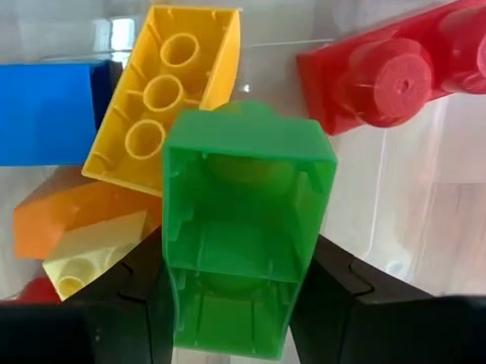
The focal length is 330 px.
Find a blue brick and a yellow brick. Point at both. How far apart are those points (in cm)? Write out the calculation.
Blue brick: pixel (21, 112), depth ≈ 10.1 cm
Yellow brick: pixel (167, 92), depth ≈ 10.0 cm
Gap in the image plane ≈ 4.6 cm
Depth gap = 10.1 − 10.0 = 0.1 cm
Total distance = √(gap in the image plane² + depth gap²) = √(4.6² + 0.1²) = 4.6 cm
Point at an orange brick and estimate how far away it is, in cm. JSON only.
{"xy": [72, 216], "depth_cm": 11.2}
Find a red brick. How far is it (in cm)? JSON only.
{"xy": [415, 71], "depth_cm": 9.5}
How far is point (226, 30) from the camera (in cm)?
9.7
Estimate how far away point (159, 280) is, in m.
0.07
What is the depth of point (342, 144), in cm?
14.7
